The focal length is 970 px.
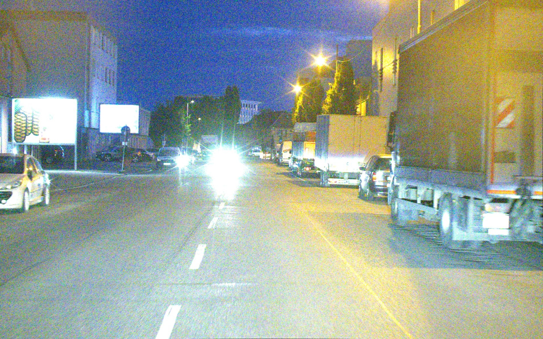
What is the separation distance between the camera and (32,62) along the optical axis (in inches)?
3137

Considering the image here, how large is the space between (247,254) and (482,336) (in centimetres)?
653

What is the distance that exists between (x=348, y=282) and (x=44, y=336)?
14.6ft

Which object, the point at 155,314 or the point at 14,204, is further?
the point at 14,204

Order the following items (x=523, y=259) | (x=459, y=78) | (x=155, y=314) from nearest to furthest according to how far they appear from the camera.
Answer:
(x=155, y=314) → (x=523, y=259) → (x=459, y=78)

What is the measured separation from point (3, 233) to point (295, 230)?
5477 mm

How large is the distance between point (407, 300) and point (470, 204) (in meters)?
4.41

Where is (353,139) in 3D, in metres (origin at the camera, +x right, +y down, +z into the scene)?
(3.72, -1.17, 42.79)

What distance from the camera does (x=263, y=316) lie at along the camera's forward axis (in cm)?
880

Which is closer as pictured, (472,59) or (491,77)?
(491,77)

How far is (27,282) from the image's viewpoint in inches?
429

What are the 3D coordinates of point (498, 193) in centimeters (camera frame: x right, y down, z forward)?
(317, 38, 1339)

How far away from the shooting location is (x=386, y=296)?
10198 millimetres

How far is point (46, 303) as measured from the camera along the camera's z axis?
944 cm

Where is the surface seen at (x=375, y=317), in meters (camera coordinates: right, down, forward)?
(0.97, 1.37, 8.83)

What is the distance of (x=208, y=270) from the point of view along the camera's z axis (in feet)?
40.4

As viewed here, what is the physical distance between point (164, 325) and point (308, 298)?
2085 mm

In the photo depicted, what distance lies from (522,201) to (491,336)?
23.5 ft

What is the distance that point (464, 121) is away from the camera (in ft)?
50.2

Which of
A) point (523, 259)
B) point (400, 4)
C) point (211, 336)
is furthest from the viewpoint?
point (400, 4)

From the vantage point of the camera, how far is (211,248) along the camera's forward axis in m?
15.0

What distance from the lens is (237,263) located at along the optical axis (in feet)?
43.0

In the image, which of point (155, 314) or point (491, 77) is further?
point (491, 77)
